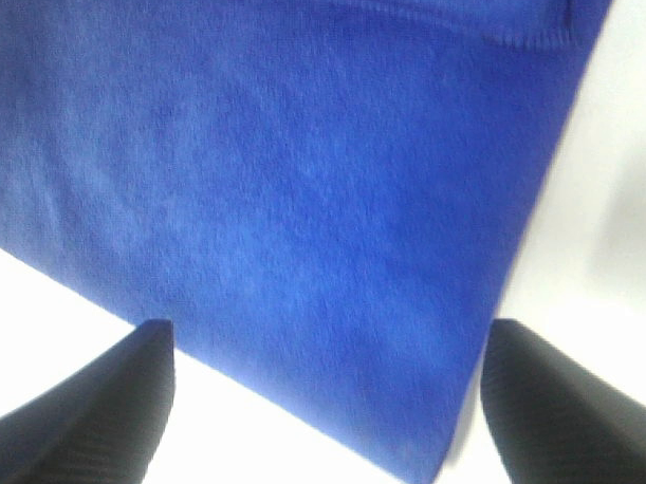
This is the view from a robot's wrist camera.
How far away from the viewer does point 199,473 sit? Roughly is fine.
Around 11 in.
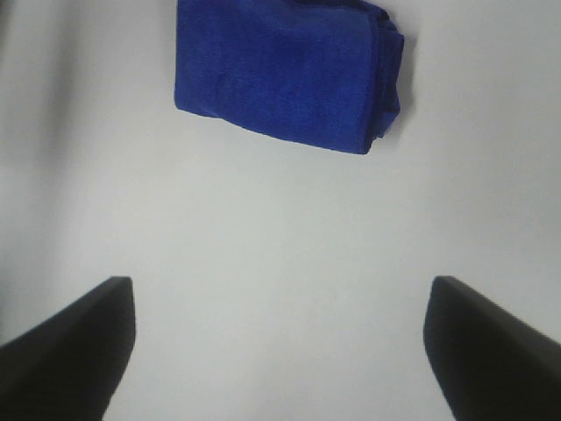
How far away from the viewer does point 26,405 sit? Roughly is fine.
Around 3 in.
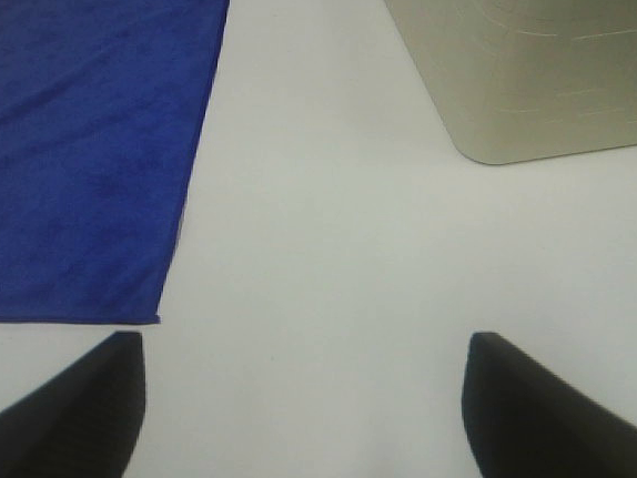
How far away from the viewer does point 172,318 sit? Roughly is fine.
Around 13 in.
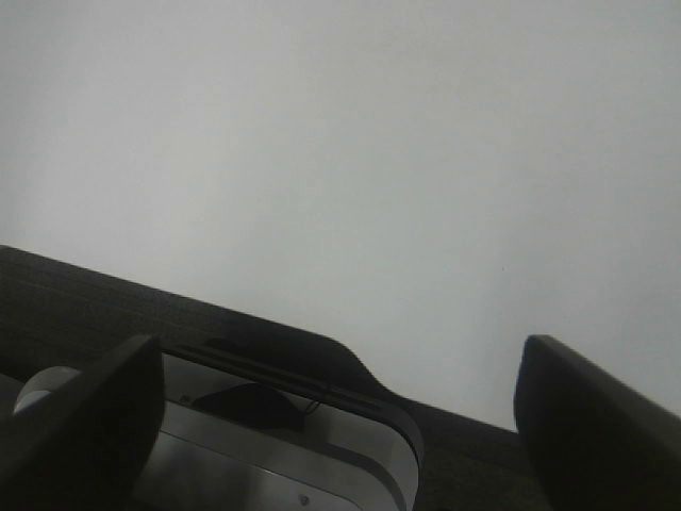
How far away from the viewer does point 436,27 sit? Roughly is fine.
Around 15 in.
